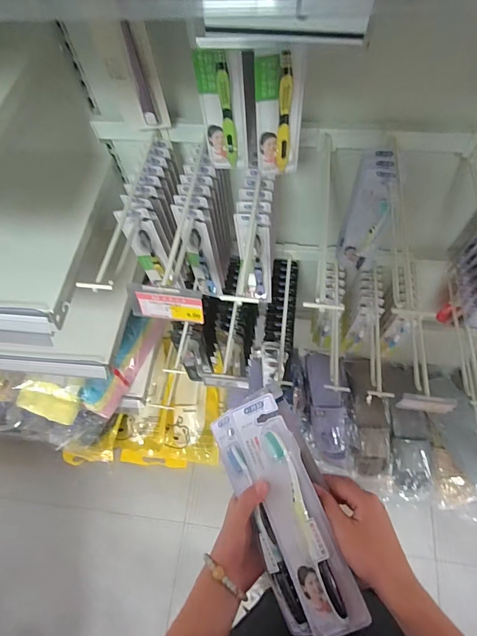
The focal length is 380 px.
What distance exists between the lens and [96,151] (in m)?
0.62

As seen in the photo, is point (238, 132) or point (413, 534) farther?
point (413, 534)

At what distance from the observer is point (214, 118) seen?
39.0cm

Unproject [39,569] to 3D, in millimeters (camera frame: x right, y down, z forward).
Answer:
(-750, 947, 1446)

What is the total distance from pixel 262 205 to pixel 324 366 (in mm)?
853

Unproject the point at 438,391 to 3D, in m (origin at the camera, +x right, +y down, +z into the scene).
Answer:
(0.611, 0.226, 1.175)

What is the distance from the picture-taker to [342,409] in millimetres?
1216

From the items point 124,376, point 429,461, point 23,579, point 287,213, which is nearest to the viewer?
point 287,213

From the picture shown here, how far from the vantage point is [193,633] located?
37.4 centimetres

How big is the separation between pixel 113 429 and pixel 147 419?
0.10 metres

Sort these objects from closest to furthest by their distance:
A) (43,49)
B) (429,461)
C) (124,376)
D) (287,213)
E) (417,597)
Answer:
1. (417,597)
2. (43,49)
3. (287,213)
4. (124,376)
5. (429,461)

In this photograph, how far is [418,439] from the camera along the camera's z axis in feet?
4.00

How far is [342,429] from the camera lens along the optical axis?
1.20 meters

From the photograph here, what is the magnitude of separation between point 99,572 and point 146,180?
124.7 cm

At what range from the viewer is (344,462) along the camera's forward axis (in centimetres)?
118.8

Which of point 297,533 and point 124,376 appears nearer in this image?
point 297,533

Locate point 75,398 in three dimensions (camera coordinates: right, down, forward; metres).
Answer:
(-0.326, 0.162, 0.769)

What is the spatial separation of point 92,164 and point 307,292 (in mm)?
550

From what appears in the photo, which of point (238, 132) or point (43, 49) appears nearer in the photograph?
point (238, 132)

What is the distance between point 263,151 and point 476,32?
1.252 ft

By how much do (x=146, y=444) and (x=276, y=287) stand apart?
28.19 inches

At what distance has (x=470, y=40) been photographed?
0.53m

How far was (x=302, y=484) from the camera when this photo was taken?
1.355ft
